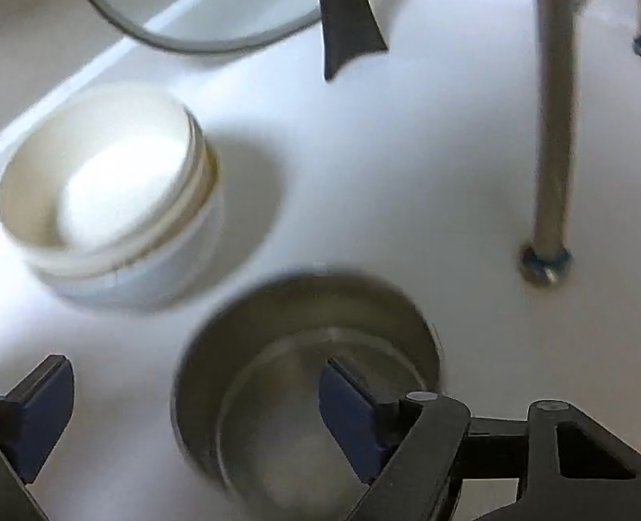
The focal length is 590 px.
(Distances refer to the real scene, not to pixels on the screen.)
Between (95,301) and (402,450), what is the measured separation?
0.795ft

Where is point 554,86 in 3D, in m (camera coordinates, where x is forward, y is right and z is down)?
(0.220, 0.096, -0.066)

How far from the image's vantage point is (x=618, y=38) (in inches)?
16.64

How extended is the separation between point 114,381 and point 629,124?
362 millimetres

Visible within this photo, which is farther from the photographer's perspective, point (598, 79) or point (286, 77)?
point (286, 77)

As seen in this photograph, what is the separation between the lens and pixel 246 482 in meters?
0.262

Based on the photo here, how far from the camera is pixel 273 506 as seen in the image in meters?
0.252

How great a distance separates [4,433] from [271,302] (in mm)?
193

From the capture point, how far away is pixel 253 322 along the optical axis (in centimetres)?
28.1

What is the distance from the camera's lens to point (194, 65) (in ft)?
1.666

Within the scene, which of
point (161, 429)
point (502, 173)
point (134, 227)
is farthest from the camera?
point (502, 173)

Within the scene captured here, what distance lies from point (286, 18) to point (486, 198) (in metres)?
0.285

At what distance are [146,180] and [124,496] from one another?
0.188m

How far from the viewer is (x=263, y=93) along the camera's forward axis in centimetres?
46.5

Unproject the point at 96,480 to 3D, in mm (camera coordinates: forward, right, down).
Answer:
(273, -108, 113)

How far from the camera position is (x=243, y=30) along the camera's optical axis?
0.509 m

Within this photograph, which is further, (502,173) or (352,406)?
(502,173)

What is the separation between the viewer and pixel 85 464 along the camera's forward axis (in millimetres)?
279

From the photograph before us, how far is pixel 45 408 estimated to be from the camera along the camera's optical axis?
0.103 metres

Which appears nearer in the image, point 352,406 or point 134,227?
point 352,406

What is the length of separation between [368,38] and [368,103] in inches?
2.47

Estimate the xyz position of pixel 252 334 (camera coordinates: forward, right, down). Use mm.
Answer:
(285, -32, 36)

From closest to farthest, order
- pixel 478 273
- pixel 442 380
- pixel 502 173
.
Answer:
1. pixel 442 380
2. pixel 478 273
3. pixel 502 173
